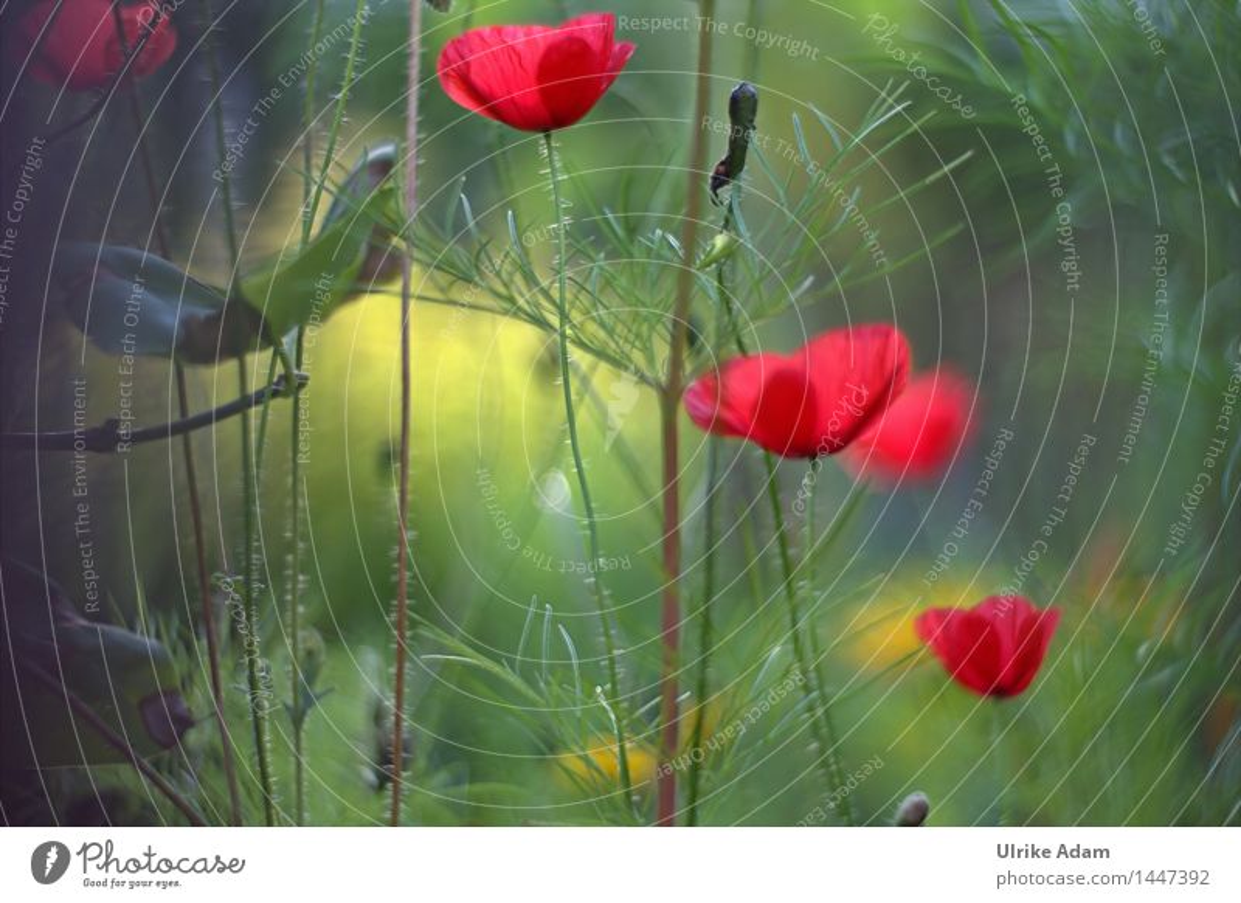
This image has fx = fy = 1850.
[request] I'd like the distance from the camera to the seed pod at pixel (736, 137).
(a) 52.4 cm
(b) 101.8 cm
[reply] (a) 52.4 cm
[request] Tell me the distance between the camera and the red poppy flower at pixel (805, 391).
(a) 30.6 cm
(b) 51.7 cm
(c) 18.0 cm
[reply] (b) 51.7 cm
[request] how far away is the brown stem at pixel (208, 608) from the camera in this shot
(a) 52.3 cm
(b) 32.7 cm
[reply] (a) 52.3 cm
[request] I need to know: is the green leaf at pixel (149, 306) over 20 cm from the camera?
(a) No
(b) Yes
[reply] (b) Yes
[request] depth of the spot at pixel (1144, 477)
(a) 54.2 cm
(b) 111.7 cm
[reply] (a) 54.2 cm
